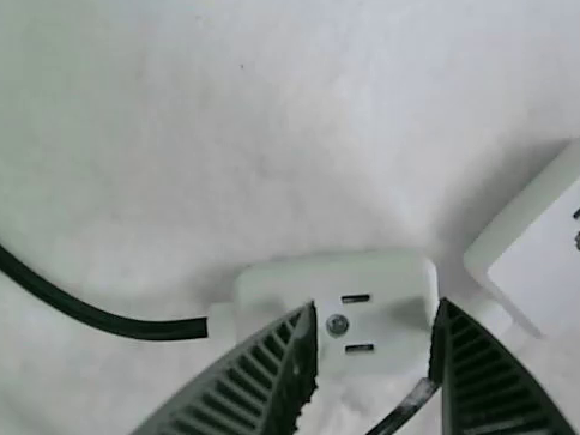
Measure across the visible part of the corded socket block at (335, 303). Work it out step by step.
Physical size ~ 2.8 cm
Edge pixels: (333, 255), (339, 375)
Size in pixels = sqrt((339 - 333)**2 + (375 - 255)**2) = 120 px
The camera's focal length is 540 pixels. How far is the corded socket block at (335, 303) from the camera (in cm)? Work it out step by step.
Depth = focal length * physical size / size in pixels = 540 * 2.8 / 120 = 12.6 cm
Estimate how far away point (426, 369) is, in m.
0.125
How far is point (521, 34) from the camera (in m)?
0.137
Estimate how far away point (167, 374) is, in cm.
14.2
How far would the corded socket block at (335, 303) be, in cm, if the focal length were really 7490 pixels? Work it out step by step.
Depth = focal length * physical size / size in pixels = 7490 * 2.8 / 120 = 174.8 cm
